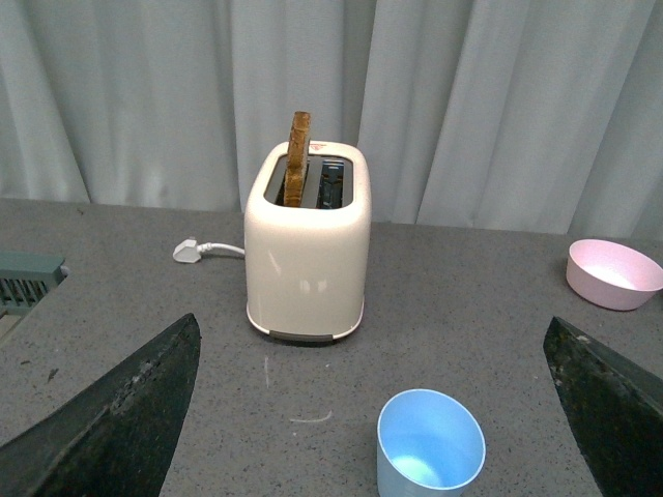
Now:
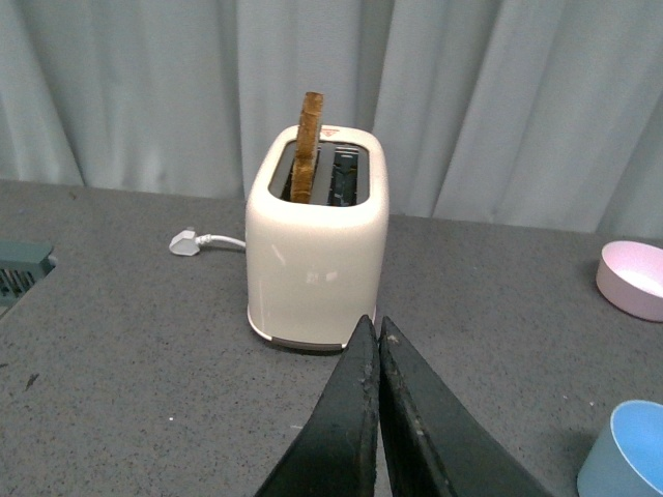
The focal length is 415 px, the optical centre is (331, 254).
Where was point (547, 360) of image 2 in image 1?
[520, 347]
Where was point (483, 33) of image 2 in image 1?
[453, 56]
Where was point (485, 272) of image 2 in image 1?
[464, 271]
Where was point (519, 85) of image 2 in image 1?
[488, 101]
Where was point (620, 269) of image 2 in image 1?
[586, 265]
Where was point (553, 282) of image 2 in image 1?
[527, 278]
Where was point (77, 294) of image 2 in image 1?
[89, 299]
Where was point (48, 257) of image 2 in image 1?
[60, 267]
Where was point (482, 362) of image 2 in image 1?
[461, 350]
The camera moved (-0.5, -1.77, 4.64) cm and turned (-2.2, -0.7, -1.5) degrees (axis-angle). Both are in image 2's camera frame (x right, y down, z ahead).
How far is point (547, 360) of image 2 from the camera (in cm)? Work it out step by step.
Same point in image 1: (520, 347)
Lens distortion: small
Corrected for the turn = (520, 347) rotated by (2.2, 0.7, 1.5) degrees = (522, 336)
Shift in x = 522 − 547 = -25 px
Pixels from centre = 522 − 331 = 191 px
Depth = (focal length × move right − pixels from centre × move ahead) ÷ shift = (415 × (-0.5) − 191 × 4.64) ÷ (-25) = (-207.5 − 886.24) ÷ (-25) = -1093.74 ÷ (-25) = 43.7 cm
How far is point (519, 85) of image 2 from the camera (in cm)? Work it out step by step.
Same point in image 1: (488, 101)
Lens distortion: small
Corrected for the turn = (488, 101) rotated by (2.2, 0.7, 1.5) degrees = (500, 86)
Shift in x = 500 − 519 = -19 px
Pixels from centre = 500 − 331 = 169 px
Depth = (focal length × move right − pixels from centre × move ahead) ÷ shift = (415 × (-0.5) − 169 × 4.64) ÷ (-19) = (-207.5 − 784.16) ÷ (-19) = -991.66 ÷ (-19) = 52.2 cm
